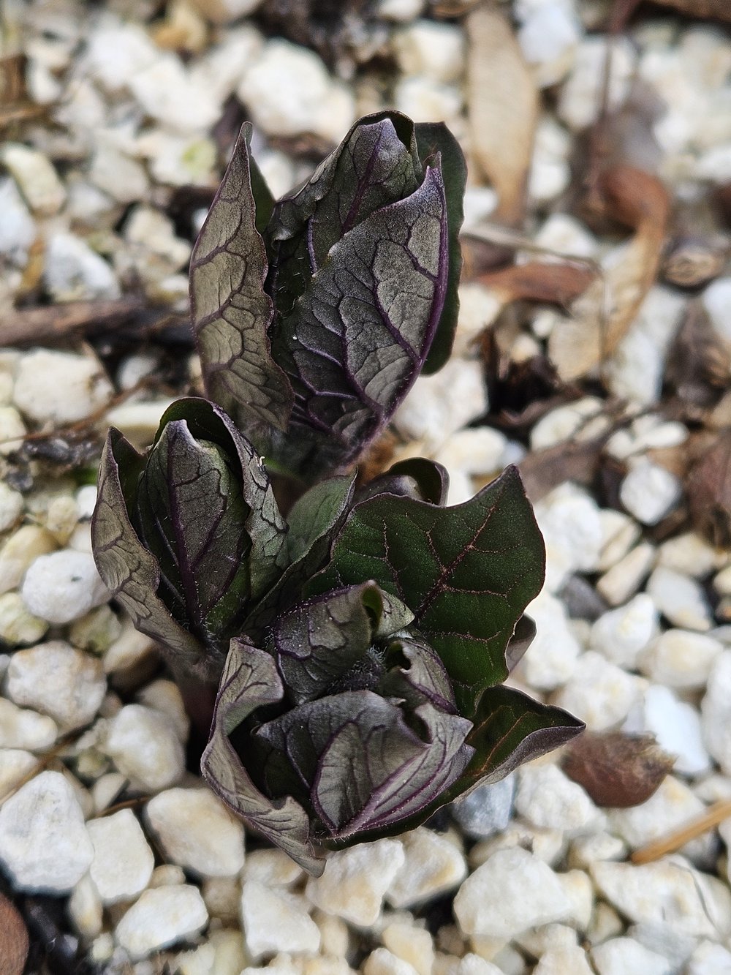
Q: Who is nearer to the camera, the dark green leaf @ (237, 304) or the dead leaf fragment @ (617, 277)? Answer in a sentence.
A: Looking at the dark green leaf @ (237, 304) and the dead leaf fragment @ (617, 277), the camera sits closer to the dark green leaf.
Q: How long is the dead leaf fragment @ (617, 277) at its longest point? Answer in a sentence.
A: The length of the dead leaf fragment @ (617, 277) is about 2.6 cm.
